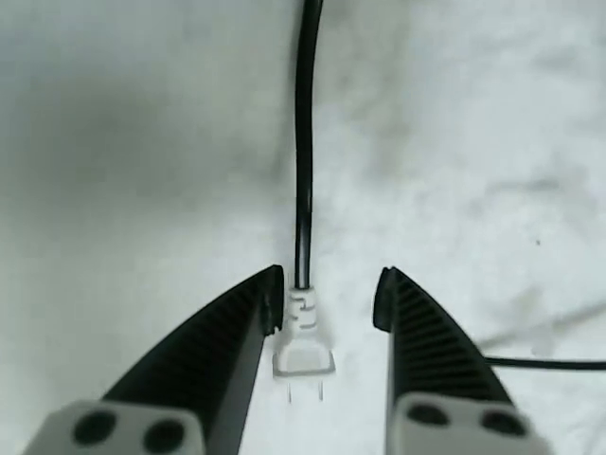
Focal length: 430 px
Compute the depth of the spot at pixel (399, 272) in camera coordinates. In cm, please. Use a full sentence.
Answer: The distance from the camera to the spot at pixel (399, 272) is 12.4 centimetres.
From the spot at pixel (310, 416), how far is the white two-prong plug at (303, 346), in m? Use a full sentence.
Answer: The estimated distance from the white two-prong plug at (303, 346) to the spot at pixel (310, 416) is 0.036 metres.
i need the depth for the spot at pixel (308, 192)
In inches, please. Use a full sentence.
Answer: The estimated depth of the spot at pixel (308, 192) from the camera is 5.7 inches.
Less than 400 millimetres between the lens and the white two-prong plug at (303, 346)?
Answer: yes
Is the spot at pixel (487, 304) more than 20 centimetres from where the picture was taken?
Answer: no
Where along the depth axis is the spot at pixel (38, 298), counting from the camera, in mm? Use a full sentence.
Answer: The distance from the camera to the spot at pixel (38, 298) is 157 millimetres.
